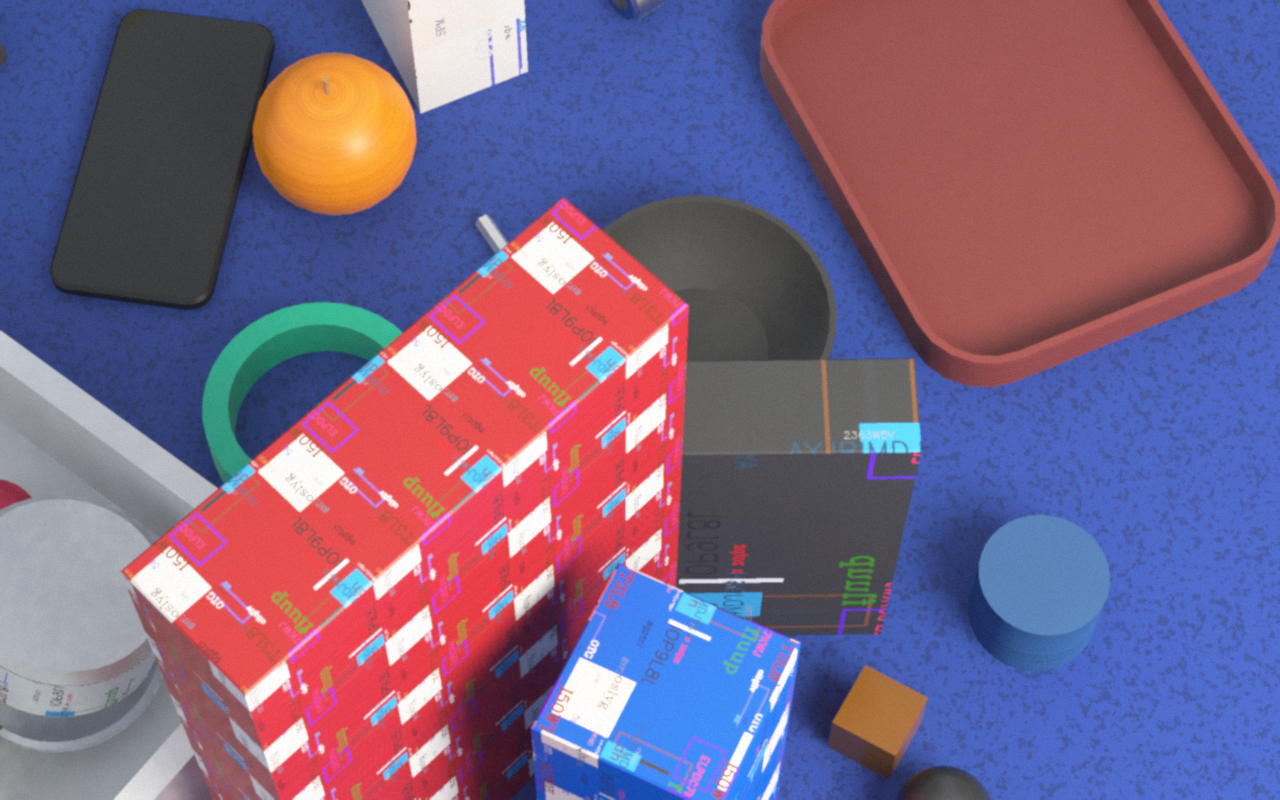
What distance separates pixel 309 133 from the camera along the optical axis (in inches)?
46.30

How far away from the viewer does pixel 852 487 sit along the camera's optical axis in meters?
1.01

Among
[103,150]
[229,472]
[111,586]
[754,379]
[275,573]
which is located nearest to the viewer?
[275,573]

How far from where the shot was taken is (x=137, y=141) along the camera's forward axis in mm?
1237

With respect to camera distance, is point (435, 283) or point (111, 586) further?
point (435, 283)

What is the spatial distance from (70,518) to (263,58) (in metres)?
0.28

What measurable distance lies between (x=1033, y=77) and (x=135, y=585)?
1.921 ft

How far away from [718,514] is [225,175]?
329 mm

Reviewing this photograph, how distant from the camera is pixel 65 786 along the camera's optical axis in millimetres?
1102

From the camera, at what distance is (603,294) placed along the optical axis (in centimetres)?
87.7

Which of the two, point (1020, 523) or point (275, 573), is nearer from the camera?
point (275, 573)

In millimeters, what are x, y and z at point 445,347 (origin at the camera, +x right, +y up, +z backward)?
(-62, 17, -867)

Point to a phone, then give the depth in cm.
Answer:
(163,160), 123.2 cm

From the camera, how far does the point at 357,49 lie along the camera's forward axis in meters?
1.27

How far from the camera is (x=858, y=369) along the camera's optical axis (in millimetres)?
998

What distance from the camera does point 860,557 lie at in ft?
3.50

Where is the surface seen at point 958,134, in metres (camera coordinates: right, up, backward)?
(0.146, 0.122, -1.248)

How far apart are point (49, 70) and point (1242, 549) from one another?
1.912 ft
